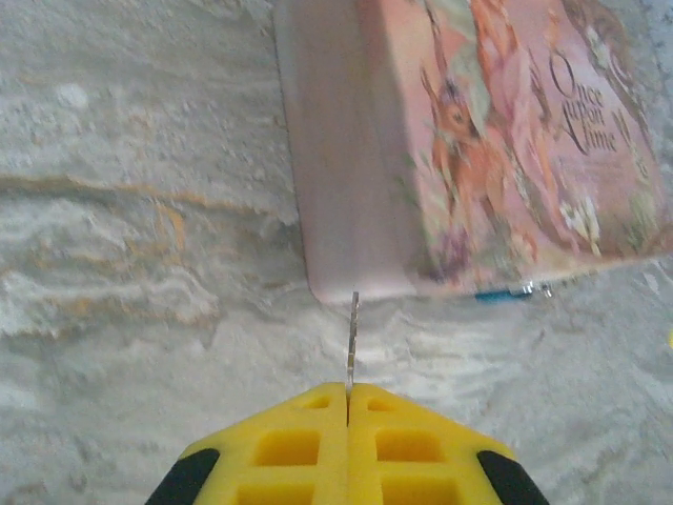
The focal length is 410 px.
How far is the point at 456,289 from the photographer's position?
143 millimetres

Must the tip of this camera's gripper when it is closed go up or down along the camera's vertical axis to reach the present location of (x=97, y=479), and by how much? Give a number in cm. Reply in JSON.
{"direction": "down", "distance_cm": 4.7}

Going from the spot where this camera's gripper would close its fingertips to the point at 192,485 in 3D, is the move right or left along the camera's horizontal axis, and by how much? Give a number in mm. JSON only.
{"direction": "left", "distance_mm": 21}

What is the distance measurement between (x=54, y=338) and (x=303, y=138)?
13.6cm

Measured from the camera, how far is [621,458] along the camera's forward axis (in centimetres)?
34.8

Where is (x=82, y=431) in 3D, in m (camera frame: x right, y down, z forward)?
(-0.094, 0.065, 0.148)

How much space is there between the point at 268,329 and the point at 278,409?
119mm

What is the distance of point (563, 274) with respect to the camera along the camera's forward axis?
18.7cm

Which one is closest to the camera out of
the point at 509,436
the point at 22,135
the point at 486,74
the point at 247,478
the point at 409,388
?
the point at 247,478

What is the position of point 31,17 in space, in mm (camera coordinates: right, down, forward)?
(-123, -94, 162)

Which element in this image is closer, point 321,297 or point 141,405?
point 141,405

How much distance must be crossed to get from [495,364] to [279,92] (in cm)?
22.2

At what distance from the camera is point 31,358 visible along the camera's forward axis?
143mm

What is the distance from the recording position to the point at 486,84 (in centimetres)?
18.1

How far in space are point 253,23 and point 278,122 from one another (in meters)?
0.057

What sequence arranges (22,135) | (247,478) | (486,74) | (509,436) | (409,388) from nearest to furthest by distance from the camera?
(247,478)
(22,135)
(486,74)
(409,388)
(509,436)

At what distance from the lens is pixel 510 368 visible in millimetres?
287

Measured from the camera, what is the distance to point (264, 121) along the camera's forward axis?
0.214 metres

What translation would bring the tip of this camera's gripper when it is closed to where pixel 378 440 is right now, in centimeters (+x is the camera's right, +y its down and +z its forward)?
(0.5, -0.3, -2.3)

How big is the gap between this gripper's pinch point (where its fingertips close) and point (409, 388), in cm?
15.3

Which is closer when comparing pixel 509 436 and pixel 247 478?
pixel 247 478

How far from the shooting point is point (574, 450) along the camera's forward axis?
1.026 ft

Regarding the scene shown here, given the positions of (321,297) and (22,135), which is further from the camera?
(321,297)

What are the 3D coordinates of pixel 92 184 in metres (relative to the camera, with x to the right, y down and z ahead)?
(-0.100, -0.027, 0.164)

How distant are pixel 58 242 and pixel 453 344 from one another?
8.53 inches

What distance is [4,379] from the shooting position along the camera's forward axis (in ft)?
0.454

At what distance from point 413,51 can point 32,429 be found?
19.3cm
